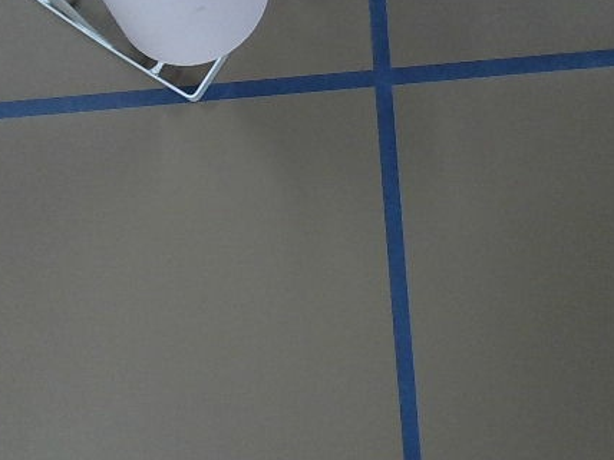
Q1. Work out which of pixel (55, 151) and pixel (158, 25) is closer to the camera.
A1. pixel (158, 25)

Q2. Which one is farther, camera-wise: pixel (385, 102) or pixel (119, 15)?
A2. pixel (385, 102)

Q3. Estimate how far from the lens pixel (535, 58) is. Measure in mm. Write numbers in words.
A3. three hundred ninety-two millimetres

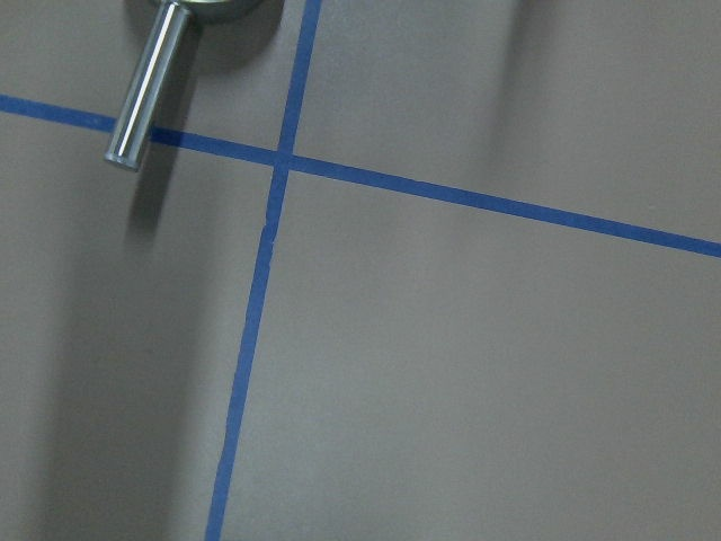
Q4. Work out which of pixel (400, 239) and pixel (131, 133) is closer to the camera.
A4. pixel (131, 133)

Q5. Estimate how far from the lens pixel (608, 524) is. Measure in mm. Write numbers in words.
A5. three hundred eighty-one millimetres

